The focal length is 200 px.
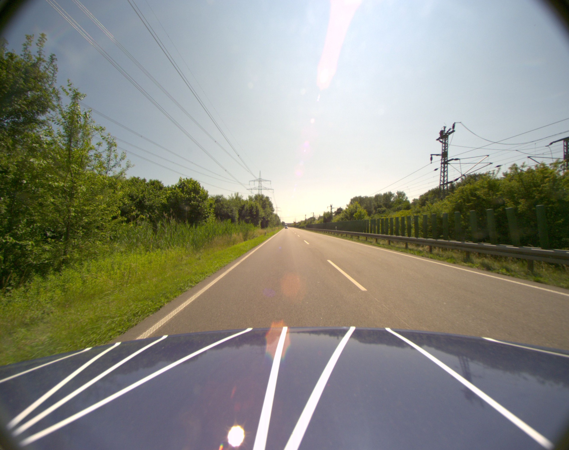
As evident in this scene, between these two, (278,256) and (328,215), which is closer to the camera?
(278,256)

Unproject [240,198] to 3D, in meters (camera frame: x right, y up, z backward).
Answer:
(-9.25, 5.83, -40.92)

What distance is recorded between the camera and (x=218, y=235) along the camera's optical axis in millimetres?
14674

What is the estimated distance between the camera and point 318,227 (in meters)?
44.8

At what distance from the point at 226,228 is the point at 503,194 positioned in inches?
650

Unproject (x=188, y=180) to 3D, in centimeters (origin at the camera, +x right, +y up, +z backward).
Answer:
(-831, 403, -1710)

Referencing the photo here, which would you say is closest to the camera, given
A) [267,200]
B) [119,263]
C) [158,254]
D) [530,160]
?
[119,263]

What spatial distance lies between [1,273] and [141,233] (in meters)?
6.07

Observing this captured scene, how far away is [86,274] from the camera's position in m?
7.22

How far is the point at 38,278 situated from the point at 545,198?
18.1 meters

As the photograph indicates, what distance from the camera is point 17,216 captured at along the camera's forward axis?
594 cm

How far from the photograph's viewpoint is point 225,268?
7988 mm

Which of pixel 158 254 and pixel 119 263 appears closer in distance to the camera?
pixel 119 263

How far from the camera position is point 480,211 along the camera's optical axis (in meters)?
11.1

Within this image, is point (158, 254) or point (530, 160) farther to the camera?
point (530, 160)

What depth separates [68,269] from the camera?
7624mm

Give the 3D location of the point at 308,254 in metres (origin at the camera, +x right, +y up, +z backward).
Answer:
(1.32, -1.54, -11.51)

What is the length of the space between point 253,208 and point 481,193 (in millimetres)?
34366

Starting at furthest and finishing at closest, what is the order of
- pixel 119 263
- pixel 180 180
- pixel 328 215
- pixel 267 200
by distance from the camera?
1. pixel 267 200
2. pixel 328 215
3. pixel 180 180
4. pixel 119 263

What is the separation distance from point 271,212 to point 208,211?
4434cm

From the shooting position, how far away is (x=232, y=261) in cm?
932

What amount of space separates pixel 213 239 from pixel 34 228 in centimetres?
807

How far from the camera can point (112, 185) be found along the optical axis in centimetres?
1013
